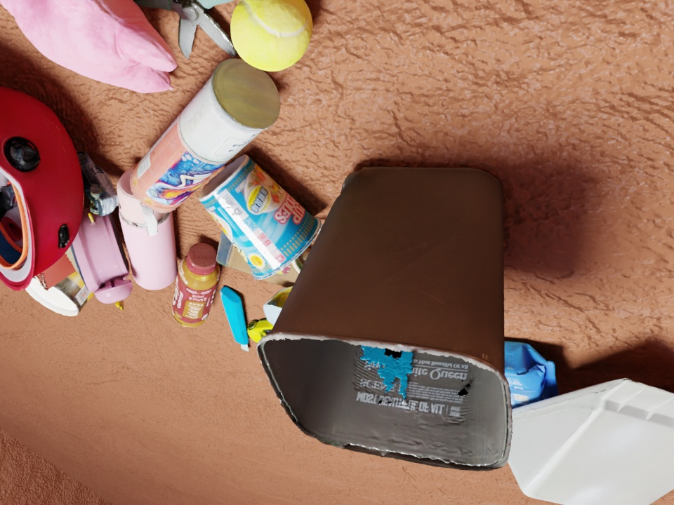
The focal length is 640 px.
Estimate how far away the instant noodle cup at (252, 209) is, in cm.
69.6
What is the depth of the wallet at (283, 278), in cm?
80.8
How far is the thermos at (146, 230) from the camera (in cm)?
82.9
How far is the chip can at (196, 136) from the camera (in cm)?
65.8
